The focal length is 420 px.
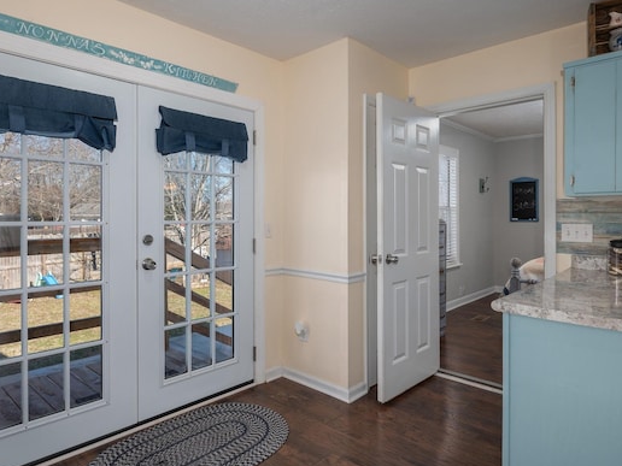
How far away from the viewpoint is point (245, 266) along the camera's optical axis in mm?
2961

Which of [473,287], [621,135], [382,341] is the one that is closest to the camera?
[621,135]

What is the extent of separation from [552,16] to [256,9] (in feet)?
5.71

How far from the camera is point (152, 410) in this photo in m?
2.46

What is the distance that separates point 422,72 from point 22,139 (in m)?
2.82

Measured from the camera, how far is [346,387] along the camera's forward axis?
2.85 m

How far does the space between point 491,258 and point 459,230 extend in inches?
47.1

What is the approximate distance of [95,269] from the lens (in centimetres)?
222

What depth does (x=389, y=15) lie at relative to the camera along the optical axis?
248 cm

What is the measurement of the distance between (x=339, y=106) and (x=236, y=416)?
82.7 inches

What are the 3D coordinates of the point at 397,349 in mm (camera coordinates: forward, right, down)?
(2907, 585, 800)

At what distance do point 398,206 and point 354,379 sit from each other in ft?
4.04

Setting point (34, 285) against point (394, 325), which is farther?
point (394, 325)

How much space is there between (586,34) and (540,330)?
2.01m

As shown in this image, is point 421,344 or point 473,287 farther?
point 473,287

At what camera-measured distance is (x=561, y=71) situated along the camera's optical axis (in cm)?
270

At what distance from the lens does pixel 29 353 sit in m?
1.98

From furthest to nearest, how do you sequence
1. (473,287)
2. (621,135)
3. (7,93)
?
(473,287)
(621,135)
(7,93)

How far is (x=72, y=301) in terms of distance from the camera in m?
2.14

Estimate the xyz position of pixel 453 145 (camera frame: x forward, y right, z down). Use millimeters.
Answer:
(5644, 1888, -1169)

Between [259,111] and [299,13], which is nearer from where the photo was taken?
[299,13]

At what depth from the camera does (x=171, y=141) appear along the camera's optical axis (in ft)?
8.06

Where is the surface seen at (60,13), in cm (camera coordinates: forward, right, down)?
(203, -126, -110)
